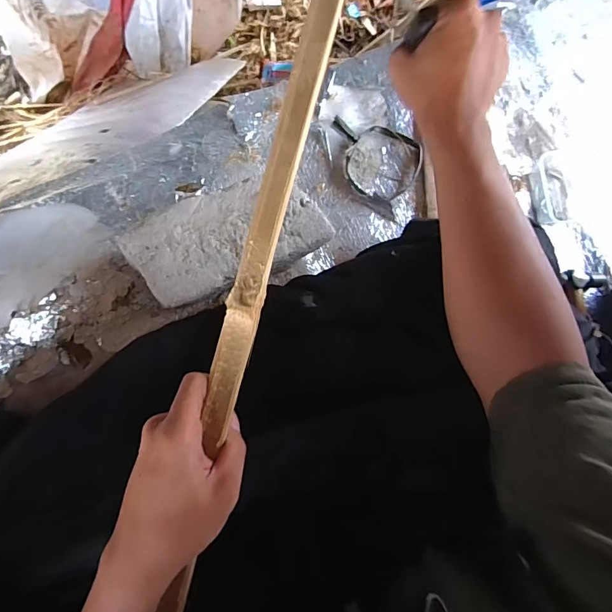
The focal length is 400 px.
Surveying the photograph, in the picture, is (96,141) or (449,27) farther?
(96,141)

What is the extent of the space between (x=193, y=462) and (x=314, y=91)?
27.4 cm

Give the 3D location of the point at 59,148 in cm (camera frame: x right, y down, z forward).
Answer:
(-43.9, -28.1, 67.4)

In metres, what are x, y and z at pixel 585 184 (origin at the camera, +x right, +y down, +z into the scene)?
(0.421, -0.186, 0.630)

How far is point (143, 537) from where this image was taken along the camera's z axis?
0.26 metres

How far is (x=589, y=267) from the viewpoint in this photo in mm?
628

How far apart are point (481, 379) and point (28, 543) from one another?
15.26 inches

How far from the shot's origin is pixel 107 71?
3.206ft

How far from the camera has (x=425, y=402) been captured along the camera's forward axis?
400 mm

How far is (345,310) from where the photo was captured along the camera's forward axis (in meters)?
0.43

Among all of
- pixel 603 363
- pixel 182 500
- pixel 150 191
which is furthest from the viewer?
pixel 150 191

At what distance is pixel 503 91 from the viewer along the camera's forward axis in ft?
2.09

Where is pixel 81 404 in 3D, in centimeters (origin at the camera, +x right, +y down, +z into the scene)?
(-23.6, 10.2, 41.7)

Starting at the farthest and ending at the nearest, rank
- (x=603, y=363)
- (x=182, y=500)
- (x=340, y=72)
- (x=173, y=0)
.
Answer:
(x=173, y=0) > (x=340, y=72) > (x=603, y=363) > (x=182, y=500)

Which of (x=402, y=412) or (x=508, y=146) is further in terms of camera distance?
(x=508, y=146)

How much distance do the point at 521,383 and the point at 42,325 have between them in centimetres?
53.4

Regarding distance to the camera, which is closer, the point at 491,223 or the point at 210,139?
the point at 491,223

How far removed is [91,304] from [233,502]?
1.148 feet

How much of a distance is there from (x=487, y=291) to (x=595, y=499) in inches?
6.09

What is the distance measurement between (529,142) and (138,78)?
37.99 inches

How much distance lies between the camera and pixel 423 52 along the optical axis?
13.13 inches

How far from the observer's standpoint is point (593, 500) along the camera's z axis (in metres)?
0.24

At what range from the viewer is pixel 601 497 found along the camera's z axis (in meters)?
0.24
